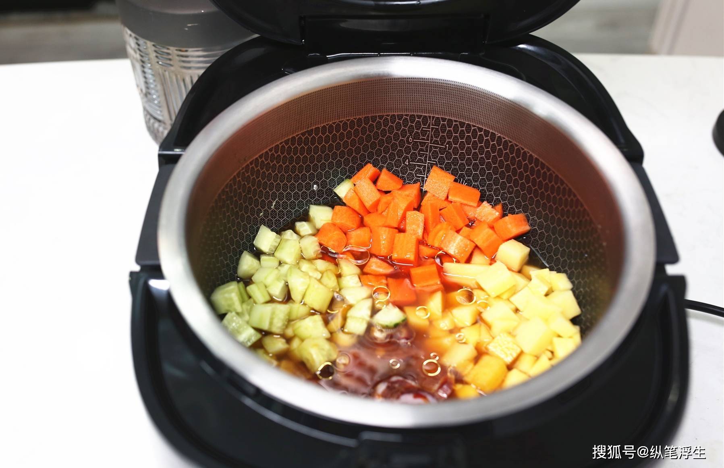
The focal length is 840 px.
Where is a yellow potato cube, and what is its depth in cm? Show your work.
Location: (487, 373)
Edges: (471, 383), (504, 361)
Apparent size = √((504 − 471)² + (383 − 361)²) = 40 px
Physical size ≈ 1.9 cm
Depth = focal length × physical size / apparent size = 840 × 1.9 / 40 = 39.9 cm
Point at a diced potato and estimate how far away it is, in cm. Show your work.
Location: (463, 273)
Edges: (442, 271), (486, 270)
Apparent size = √((486 − 442)² + (271 − 270)²) = 44 px
Physical size ≈ 2.4 cm
Depth = focal length × physical size / apparent size = 840 × 2.4 / 44 = 45.8 cm
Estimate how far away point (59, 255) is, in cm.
49.6
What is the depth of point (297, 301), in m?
0.45
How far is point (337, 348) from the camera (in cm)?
42.7
